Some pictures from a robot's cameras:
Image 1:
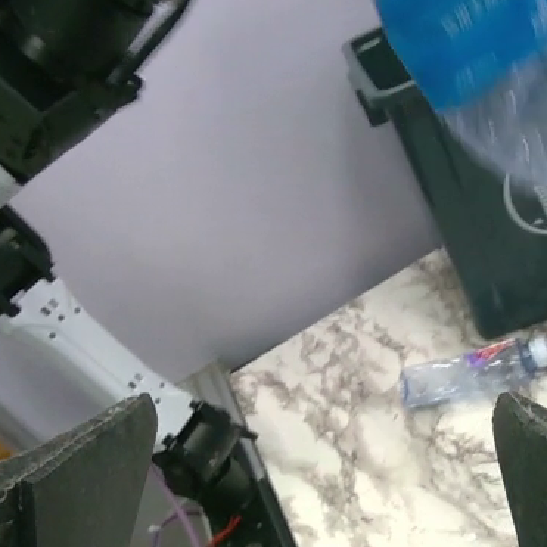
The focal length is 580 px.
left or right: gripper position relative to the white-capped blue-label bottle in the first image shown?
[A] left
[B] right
[A]
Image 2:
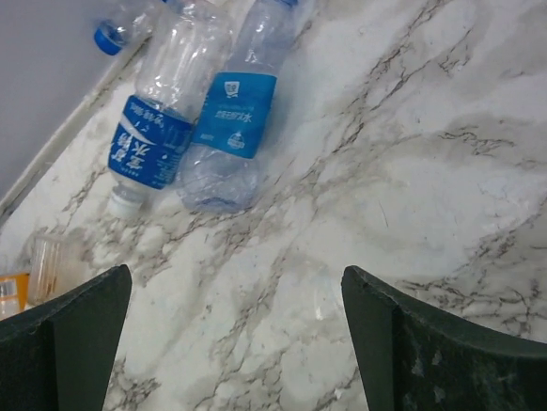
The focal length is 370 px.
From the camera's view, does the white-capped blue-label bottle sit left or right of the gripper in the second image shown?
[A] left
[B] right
[A]
